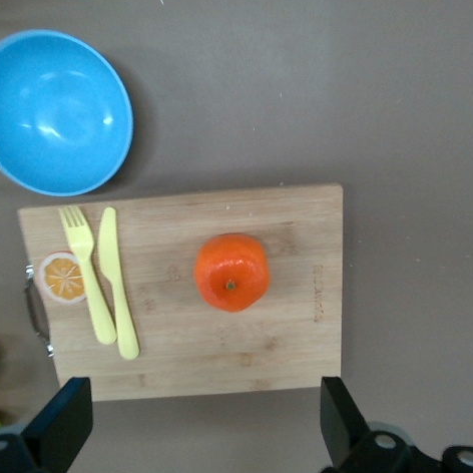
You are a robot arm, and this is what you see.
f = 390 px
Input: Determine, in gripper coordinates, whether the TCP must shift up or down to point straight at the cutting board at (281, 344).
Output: down
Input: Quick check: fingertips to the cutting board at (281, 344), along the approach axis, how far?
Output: 10.6 inches
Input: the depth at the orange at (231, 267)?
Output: 13.9 inches
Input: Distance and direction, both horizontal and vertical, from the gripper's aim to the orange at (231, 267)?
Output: right: 0.4 inches; up: 0.8 inches
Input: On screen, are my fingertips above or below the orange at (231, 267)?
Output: below
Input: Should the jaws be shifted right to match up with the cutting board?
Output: yes
